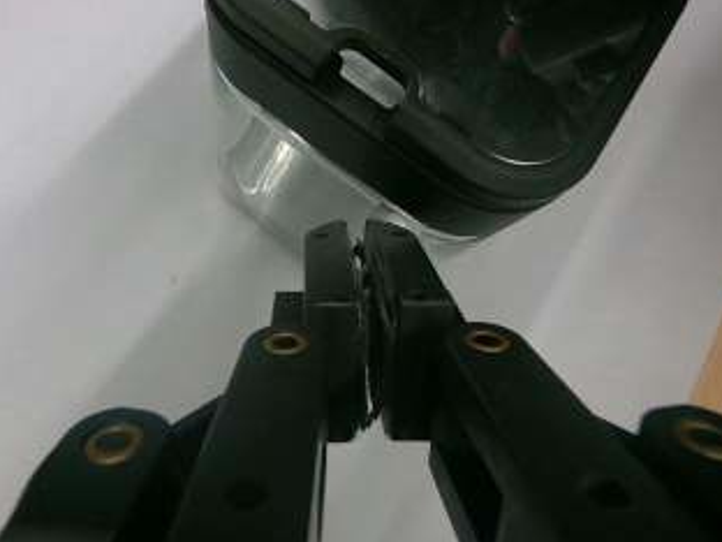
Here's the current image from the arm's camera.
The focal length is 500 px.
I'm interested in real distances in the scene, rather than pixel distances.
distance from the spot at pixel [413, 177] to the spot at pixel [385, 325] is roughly 2.5 centimetres
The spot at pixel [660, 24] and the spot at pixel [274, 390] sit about 9.1 centimetres from each other.
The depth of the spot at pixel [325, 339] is 8.1 centimetres.
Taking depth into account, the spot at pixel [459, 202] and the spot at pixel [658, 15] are 5.0 centimetres apart.
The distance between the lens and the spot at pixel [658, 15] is 9.1 centimetres.
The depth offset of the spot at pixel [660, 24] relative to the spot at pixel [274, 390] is 2.8 centimetres.
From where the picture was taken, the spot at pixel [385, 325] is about 8.5 centimetres away.
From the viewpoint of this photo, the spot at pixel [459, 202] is 8.1 centimetres away.
